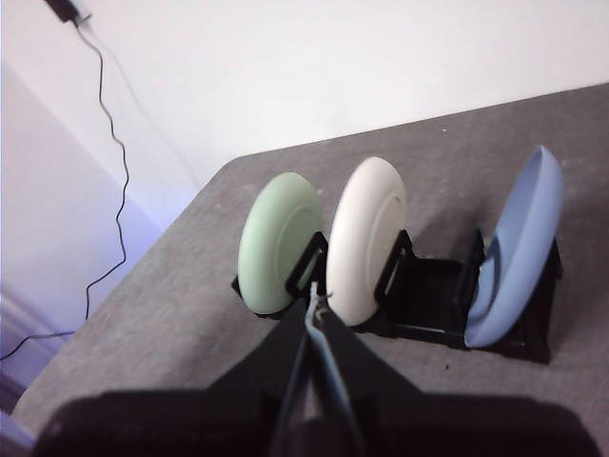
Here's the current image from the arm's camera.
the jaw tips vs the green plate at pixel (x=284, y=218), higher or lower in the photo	lower
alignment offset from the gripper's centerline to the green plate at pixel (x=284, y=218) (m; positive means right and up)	-0.034, -0.111
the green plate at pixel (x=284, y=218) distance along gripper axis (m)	0.387
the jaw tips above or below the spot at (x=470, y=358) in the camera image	above
